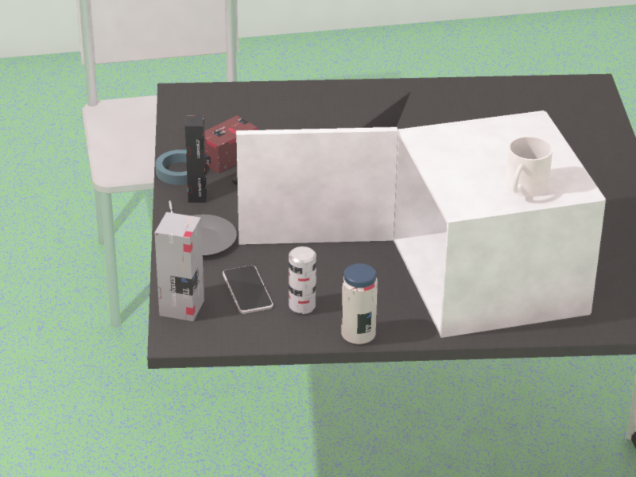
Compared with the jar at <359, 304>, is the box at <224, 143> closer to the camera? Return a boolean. False
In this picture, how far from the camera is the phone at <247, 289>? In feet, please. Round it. About 11 ft.
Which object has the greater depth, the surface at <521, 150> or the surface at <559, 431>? The surface at <559, 431>.
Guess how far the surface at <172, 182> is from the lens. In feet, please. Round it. About 12 ft.
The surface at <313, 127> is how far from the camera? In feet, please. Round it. About 13 ft.
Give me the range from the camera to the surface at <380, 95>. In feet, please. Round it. About 14 ft.
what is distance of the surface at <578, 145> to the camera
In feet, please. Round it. About 13 ft.
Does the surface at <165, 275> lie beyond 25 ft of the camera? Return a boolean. False
